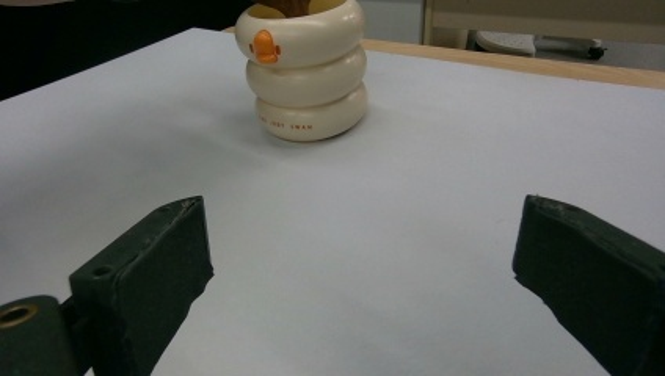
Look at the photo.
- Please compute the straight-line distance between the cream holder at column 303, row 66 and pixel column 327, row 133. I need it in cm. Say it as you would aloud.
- Six centimetres.
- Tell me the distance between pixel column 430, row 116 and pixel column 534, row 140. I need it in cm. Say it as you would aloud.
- Nine centimetres.
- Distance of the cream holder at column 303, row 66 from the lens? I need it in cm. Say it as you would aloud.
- Twenty-five centimetres.
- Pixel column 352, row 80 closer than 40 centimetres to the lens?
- Yes.
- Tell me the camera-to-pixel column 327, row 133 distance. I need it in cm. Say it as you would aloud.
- Twenty-nine centimetres.
